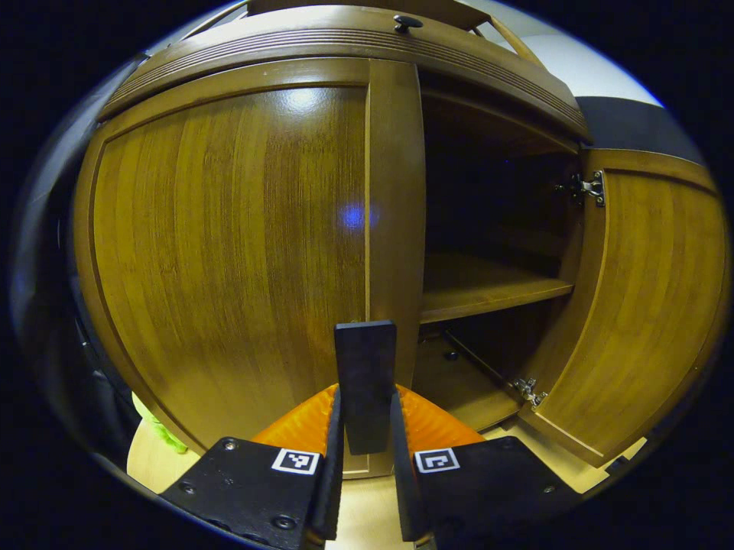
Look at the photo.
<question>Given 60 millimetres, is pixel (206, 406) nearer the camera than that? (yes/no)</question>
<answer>No</answer>
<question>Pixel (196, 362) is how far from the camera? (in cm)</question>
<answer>About 12.6 centimetres.</answer>
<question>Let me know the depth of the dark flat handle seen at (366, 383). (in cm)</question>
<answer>About 11.5 centimetres from the camera.</answer>
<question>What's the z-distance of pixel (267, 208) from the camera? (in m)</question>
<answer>The camera is 0.115 metres from pixel (267, 208).</answer>
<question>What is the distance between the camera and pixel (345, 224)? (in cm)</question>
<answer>13.0 centimetres or so.</answer>
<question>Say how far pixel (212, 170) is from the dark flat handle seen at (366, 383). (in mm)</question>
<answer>About 150 millimetres apart.</answer>
